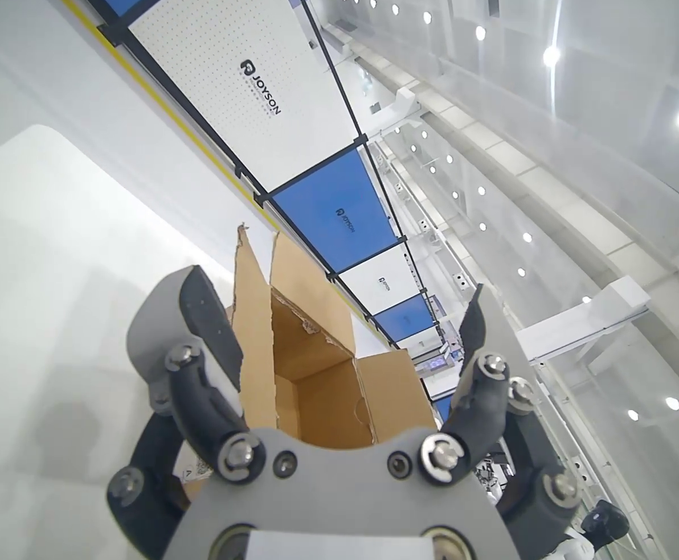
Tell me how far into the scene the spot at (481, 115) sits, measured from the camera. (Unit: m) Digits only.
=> 5.63
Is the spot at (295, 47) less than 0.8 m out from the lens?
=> no
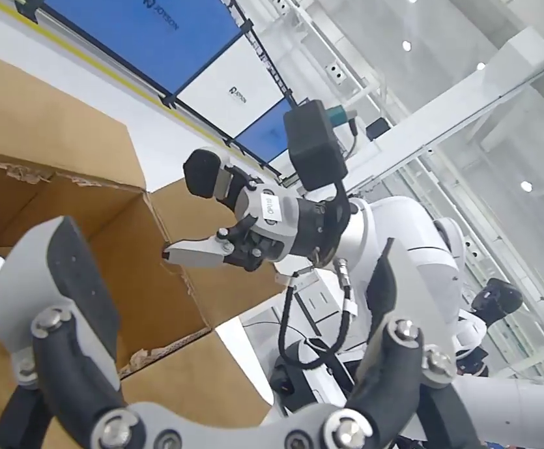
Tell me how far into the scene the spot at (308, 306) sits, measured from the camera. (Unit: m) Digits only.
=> 3.15
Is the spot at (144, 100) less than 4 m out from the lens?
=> yes
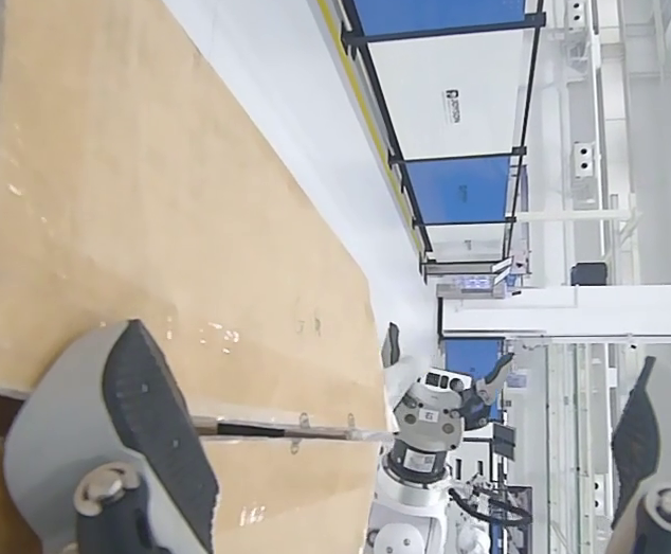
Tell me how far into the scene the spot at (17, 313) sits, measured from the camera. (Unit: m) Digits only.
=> 0.10
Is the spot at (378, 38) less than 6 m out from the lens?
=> yes
